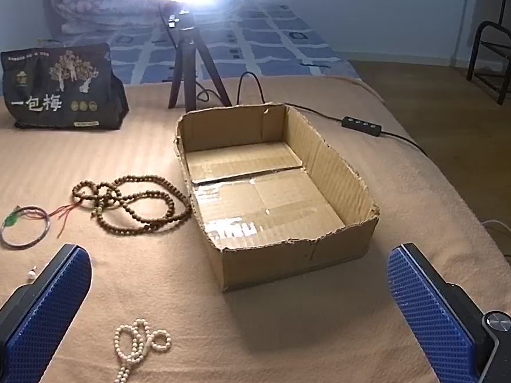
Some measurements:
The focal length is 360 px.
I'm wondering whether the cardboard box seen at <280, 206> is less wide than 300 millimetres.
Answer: Yep.
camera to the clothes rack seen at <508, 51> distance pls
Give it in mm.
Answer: 1471 millimetres.
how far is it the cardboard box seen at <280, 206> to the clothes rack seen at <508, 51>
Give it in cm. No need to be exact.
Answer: 184 centimetres.
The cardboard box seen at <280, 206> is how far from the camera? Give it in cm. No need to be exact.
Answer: 42 centimetres.
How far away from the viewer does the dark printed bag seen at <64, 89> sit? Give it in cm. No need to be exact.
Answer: 56 centimetres.
